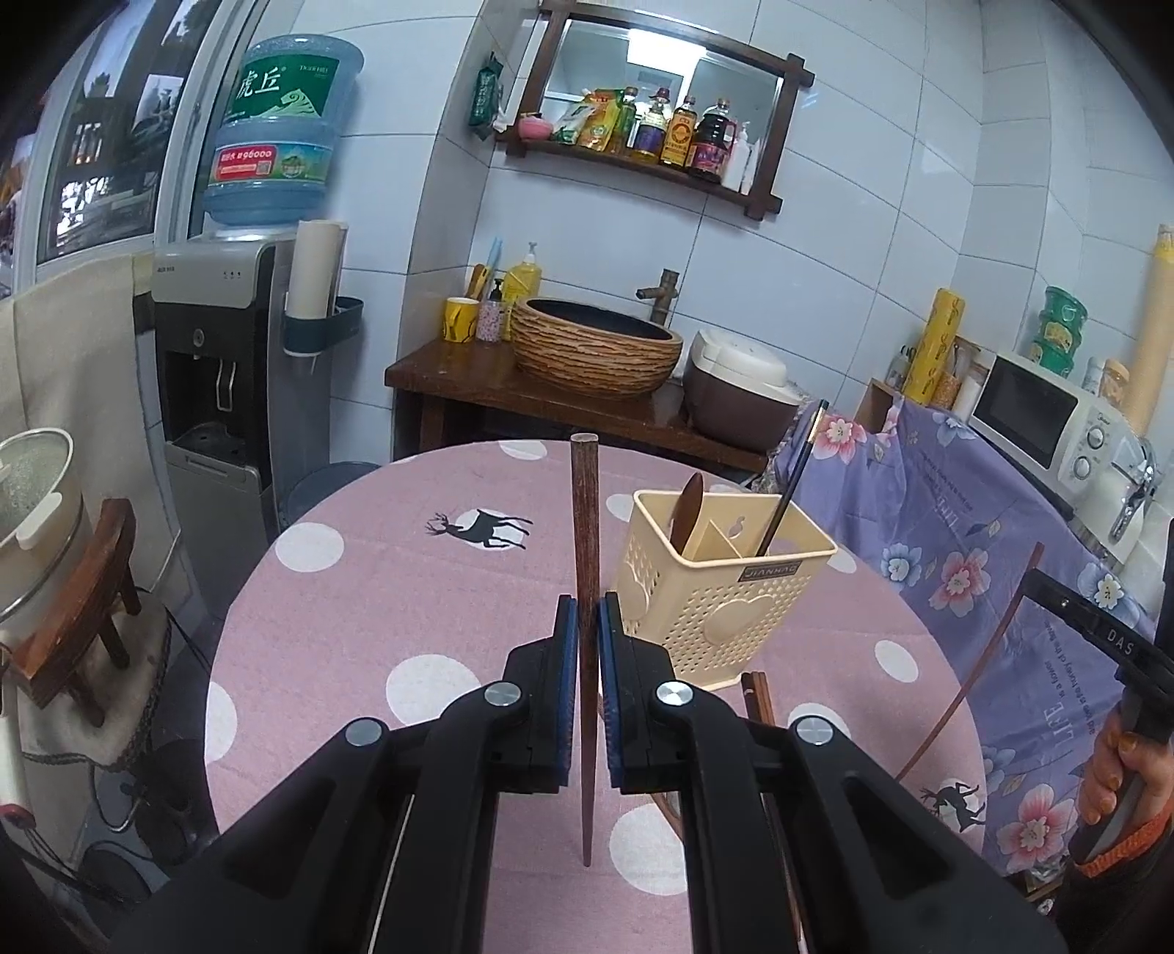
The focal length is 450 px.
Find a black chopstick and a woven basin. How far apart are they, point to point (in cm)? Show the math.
Black chopstick: at (797, 470), depth ~ 32.5 cm
Woven basin: at (596, 345), depth ~ 80.2 cm
Gap across the image ~ 29.4 cm
Depth gap = 80.2 - 32.5 = 47.7 cm
Straight-line distance = sqrt(gap across the image**2 + depth gap**2) = sqrt(29.4**2 + 47.7**2) = 56.0 cm
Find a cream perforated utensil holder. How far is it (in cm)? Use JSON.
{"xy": [723, 595], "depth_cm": 25.7}
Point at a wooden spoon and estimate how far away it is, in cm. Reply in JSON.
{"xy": [690, 505], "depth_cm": 28.4}
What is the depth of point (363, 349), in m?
0.840
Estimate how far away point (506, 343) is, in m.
1.107
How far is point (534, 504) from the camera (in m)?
0.518
